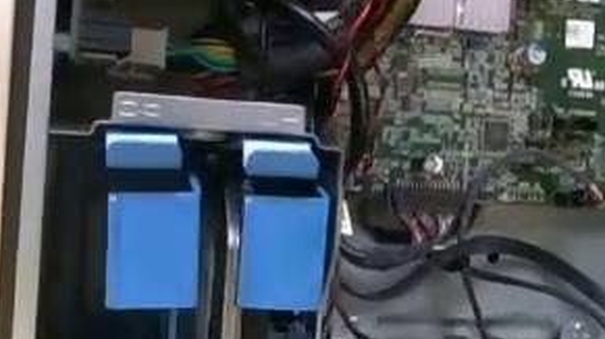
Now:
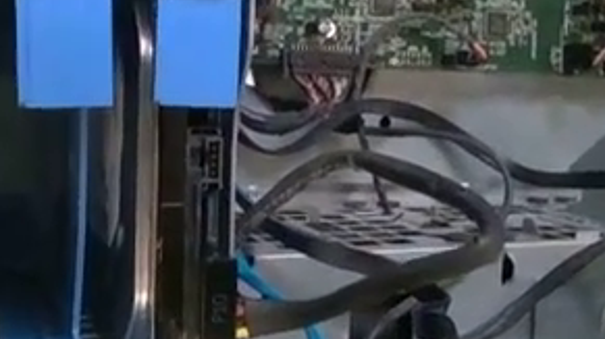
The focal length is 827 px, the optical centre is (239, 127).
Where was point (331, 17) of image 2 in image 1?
[438, 152]
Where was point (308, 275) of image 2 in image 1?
out of view
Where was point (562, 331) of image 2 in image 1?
out of view
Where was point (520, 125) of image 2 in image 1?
out of view
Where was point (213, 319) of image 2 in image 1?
out of view
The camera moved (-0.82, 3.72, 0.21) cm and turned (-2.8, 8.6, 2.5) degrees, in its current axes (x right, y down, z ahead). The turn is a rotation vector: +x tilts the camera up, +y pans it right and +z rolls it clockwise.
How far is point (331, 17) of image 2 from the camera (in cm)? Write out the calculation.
In image 1: (438, 152)
Lens distortion: small
Corrected for the turn = (438, 152) rotated by (2.8, -8.6, -2.5) degrees = (310, 106)
Parallax in y = 106 - 17 = 89 px
Pixels from centre = 106 - 127 = -21 px
Depth = (focal length * move down - pixels from centre * move ahead) / parallax = (827 * 3.72 - (-21) * 0.21) / 89 = (3076.44 - (-4.41)) / 89 = 3080.85 / 89 = 34.6 cm
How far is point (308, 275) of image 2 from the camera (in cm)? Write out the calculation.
In image 1: out of view, so can't triangulate
Depth by eye ~ 26.0 cm
